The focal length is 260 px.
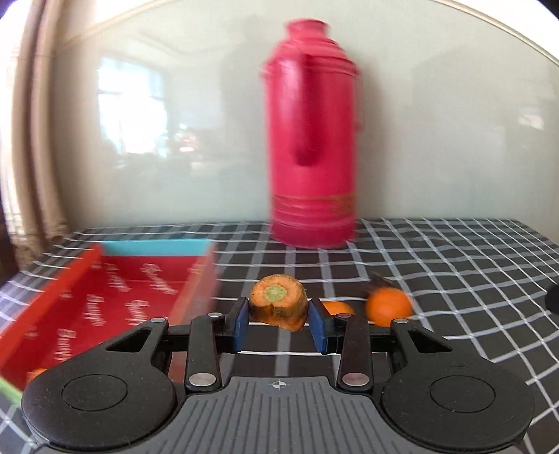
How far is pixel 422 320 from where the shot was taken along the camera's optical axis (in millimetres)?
219

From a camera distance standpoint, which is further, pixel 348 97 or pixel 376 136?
pixel 376 136

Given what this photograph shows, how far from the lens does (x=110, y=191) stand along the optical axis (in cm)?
51.5

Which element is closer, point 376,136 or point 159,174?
point 376,136

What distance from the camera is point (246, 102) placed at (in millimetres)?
439

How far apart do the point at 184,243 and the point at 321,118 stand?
0.756ft

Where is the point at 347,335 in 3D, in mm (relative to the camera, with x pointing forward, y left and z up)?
(85, -24, -33)

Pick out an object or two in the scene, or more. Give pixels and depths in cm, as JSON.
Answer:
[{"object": "shallow red box", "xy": [104, 296], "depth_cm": 26.5}, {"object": "tall red thermos", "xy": [311, 139], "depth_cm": 31.7}, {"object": "carrot", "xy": [278, 305], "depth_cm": 12.8}]

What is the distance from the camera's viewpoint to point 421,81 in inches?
15.45

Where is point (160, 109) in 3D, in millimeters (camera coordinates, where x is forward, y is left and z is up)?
(447, 243, 272)

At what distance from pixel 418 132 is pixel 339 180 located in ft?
0.810

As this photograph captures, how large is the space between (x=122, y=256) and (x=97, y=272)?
41mm

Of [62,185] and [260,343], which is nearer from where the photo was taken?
[260,343]

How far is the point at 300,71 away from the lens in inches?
10.20

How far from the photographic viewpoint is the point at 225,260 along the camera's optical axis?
35.7 cm

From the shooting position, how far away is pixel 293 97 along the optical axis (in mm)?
276

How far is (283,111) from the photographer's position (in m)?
0.305

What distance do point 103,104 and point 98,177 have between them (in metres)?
0.176
